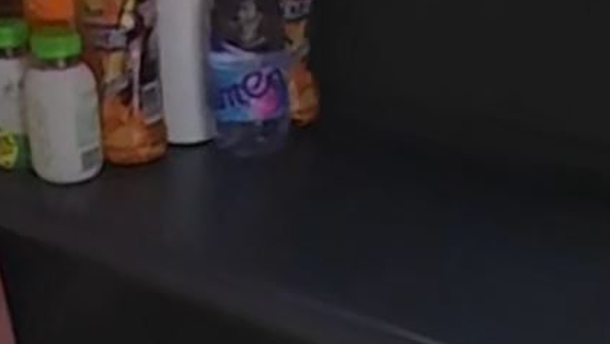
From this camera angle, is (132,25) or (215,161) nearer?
(132,25)

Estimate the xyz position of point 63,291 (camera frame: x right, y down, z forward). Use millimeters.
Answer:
(-294, 145, 1230)

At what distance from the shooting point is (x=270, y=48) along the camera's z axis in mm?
892

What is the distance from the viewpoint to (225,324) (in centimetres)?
108.8

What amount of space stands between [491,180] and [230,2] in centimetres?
28.7

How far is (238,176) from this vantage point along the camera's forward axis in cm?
96.9

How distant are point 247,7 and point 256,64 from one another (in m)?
0.049

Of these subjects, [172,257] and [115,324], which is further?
[115,324]

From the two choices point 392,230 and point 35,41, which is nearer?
point 35,41

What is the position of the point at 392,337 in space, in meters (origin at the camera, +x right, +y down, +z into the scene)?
(0.059, 0.111, 0.672)

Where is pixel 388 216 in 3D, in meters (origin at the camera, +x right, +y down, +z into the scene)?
(0.082, 0.044, 0.987)

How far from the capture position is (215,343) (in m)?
1.108

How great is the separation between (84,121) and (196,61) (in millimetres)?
119

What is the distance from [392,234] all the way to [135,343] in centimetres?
37.6

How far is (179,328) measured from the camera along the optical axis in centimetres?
113.1

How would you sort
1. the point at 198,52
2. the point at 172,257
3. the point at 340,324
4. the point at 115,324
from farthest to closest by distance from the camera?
the point at 115,324
the point at 198,52
the point at 172,257
the point at 340,324

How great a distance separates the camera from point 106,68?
0.856m

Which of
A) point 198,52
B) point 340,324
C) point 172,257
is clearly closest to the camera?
point 340,324

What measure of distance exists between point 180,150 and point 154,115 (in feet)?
0.176

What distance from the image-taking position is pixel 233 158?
94.3cm

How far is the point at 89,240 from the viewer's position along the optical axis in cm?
88.8

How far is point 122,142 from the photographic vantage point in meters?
0.885

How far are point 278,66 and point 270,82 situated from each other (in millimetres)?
15
